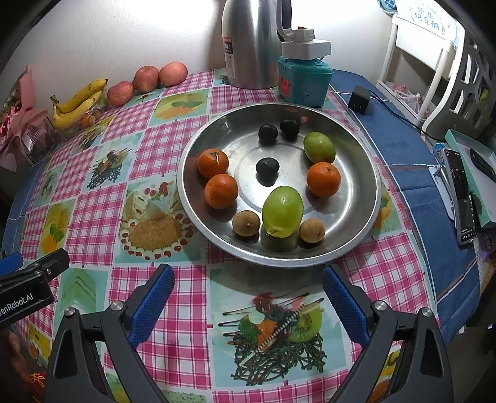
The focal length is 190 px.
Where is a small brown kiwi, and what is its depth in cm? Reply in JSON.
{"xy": [245, 221], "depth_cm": 17.6}
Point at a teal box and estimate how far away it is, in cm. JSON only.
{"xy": [303, 80], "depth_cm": 23.8}
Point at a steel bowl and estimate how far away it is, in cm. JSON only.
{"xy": [348, 214], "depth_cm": 19.1}
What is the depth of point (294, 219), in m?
0.165
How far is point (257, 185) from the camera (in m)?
0.220
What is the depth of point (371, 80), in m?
0.417
